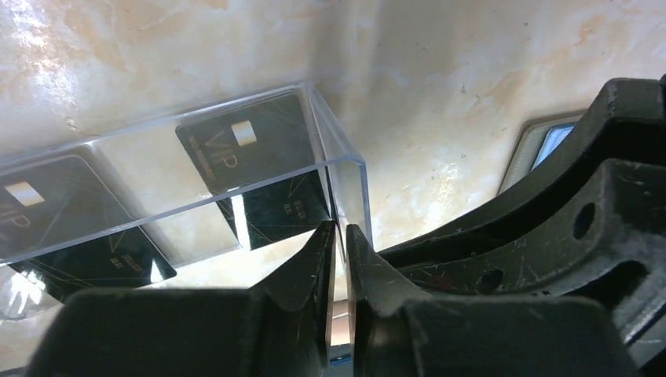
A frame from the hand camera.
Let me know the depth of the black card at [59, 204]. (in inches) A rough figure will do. 6in.
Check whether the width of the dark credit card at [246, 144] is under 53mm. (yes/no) Yes.
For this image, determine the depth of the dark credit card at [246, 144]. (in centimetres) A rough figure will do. 15cm.
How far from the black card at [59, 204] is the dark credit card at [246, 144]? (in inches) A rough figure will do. 3in.
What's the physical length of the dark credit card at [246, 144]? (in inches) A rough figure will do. 2in.
